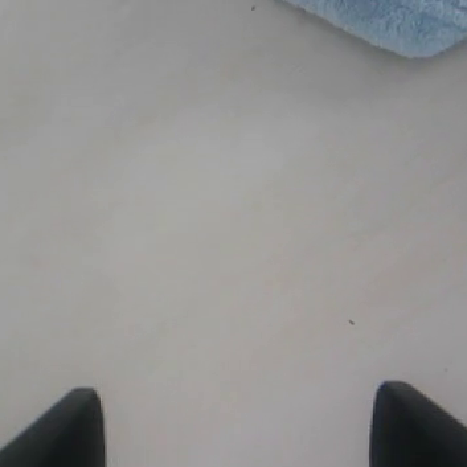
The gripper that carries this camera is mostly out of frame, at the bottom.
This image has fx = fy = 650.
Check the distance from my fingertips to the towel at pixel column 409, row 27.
~192 mm
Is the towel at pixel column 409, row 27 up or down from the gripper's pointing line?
up
